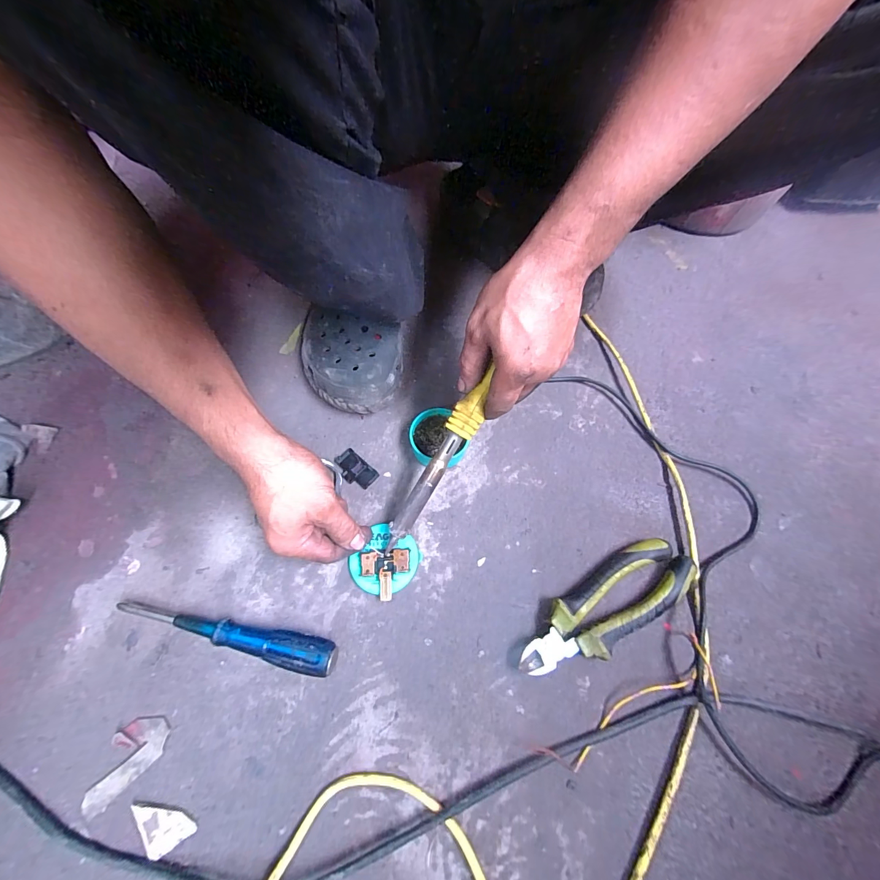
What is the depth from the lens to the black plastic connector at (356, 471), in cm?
39.7
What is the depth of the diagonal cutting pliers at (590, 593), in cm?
33.3
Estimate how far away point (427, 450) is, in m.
0.378
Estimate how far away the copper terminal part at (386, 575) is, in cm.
34.4
